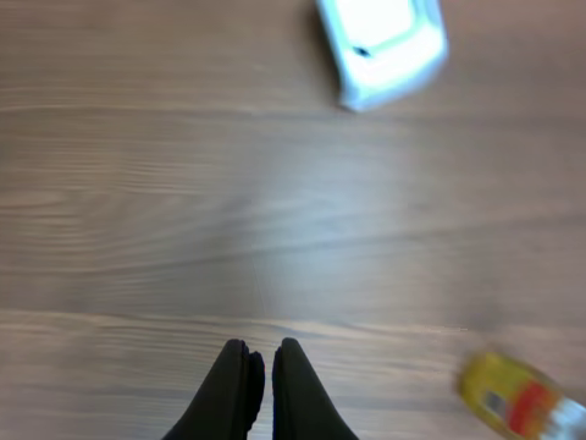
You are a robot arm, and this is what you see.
forward distance from the gripper tips along the approach axis to the yellow bottle at (510, 395) (millimetres): 163
the yellow bottle at (510, 395) lateral position vs fingertips (millimetres; count left as positive): -218
